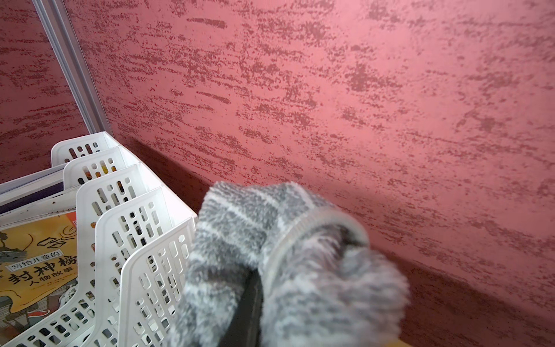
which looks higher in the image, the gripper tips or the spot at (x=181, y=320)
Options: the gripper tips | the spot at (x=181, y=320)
the gripper tips
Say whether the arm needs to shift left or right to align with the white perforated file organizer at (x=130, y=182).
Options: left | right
left
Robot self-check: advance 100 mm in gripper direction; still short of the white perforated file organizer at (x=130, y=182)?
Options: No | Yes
Yes
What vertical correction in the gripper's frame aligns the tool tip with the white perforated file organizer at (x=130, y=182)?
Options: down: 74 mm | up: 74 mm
down: 74 mm
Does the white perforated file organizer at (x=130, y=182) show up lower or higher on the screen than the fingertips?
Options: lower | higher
higher
